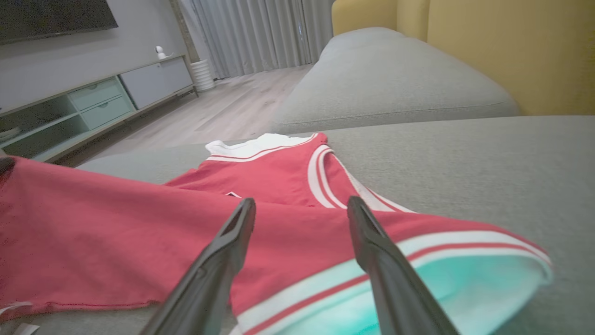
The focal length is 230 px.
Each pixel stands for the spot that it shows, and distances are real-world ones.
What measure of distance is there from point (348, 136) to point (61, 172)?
0.309m

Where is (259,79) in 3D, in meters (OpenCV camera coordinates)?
(-0.511, -1.410, 3.014)

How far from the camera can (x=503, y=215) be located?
0.160 metres

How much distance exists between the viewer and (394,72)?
58.9 cm

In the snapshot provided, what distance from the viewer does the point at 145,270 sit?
0.156m

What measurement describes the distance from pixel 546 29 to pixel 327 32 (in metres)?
3.209

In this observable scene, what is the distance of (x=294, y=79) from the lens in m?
2.579

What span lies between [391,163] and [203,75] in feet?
11.049

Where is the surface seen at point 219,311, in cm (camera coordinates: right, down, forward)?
(-2.4, 3.8, 6.9)

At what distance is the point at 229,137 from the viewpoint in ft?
4.887

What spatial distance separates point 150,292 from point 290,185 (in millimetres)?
136

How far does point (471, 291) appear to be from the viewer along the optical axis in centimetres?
11.1

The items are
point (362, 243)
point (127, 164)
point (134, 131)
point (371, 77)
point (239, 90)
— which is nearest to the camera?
point (362, 243)

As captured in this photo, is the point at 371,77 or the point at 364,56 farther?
the point at 364,56

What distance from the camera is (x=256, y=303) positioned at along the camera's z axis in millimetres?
127

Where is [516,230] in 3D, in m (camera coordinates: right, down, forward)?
(0.147, 0.030, 0.149)

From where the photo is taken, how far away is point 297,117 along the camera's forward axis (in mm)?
545

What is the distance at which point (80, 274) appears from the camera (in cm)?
16.8

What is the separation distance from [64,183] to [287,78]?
2822 millimetres

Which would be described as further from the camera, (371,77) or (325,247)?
(371,77)

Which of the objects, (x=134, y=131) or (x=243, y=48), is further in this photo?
(x=243, y=48)

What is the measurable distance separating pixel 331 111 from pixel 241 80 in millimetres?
3217

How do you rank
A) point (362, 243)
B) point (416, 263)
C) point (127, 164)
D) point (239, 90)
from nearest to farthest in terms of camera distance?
1. point (362, 243)
2. point (416, 263)
3. point (127, 164)
4. point (239, 90)
